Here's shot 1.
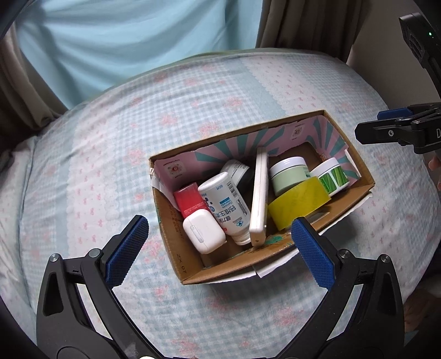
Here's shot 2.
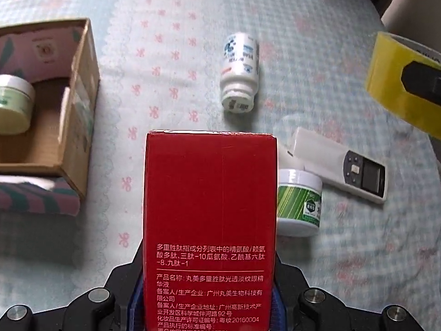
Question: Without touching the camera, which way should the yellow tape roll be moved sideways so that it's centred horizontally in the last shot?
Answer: Left

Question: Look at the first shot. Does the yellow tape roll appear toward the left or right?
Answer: Right

